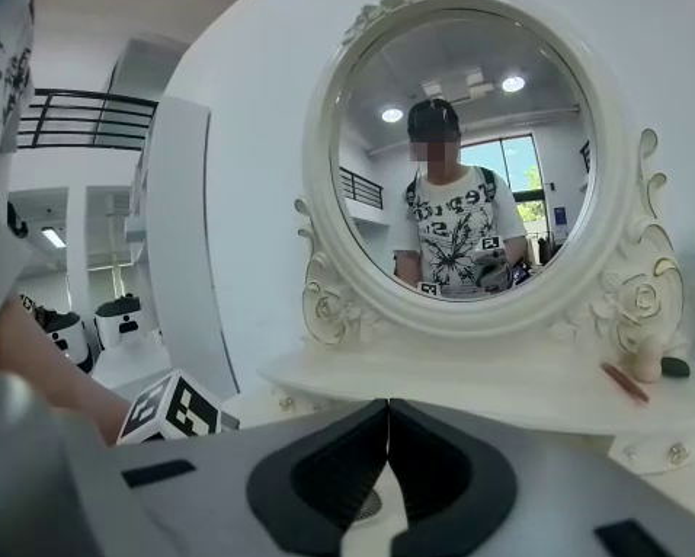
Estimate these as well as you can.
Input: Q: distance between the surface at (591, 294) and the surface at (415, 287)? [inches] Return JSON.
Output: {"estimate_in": 10.3}
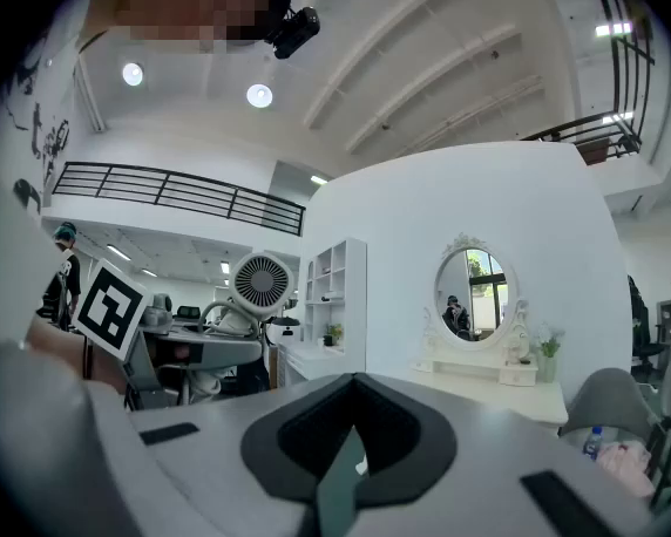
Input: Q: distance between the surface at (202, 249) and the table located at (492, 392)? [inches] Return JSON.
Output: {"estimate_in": 191.4}
